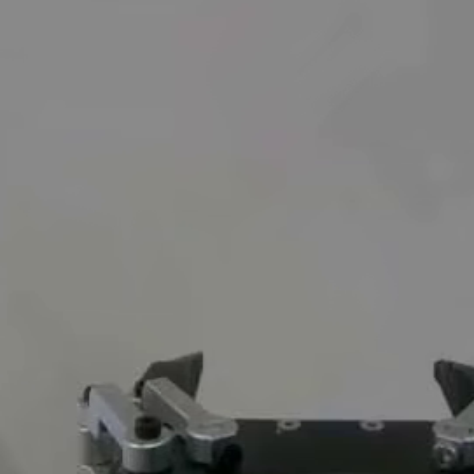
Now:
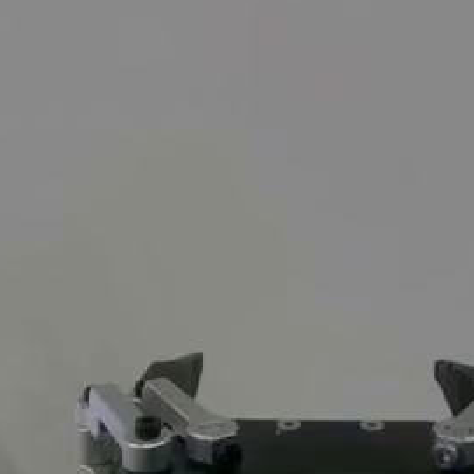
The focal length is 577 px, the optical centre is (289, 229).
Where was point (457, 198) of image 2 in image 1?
[470, 197]
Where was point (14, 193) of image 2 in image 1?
[21, 175]
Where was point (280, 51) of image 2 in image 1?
[295, 40]
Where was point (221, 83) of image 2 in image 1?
[233, 70]
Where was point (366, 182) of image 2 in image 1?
[377, 177]
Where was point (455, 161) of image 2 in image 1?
[470, 159]
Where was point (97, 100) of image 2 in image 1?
[107, 84]
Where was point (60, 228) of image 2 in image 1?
[65, 212]
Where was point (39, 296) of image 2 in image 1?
[41, 280]
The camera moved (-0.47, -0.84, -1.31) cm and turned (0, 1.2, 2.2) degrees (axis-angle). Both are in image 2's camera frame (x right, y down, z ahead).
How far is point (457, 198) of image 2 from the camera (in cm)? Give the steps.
Match in image 1: (470, 197)
Lens distortion: small
With the camera's turn undone = (470, 197) rotated by (0, -1.2, -2.2) degrees = (455, 191)
Shift in y = 191 − 198 = -7 px, too small to triangulate
Estimated depth ≈ 67.2 cm
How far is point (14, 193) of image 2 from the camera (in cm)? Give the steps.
Match in image 1: (21, 175)
Lens distortion: small
With the camera's turn undone = (21, 175) rotated by (0, -1.2, -2.2) degrees = (4, 185)
Shift in x = 4 − 14 = -10 px
Pixels from centre = 4 − 289 = -285 px
Depth = (focal length × move right − pixels from centre × move ahead) ÷ shift = (577 × (-0.47) − (-285) × (-1.31)) ÷ (-10) = (-271.19 − 373.35) ÷ (-10) = -644.54 ÷ (-10) = 64.5 cm
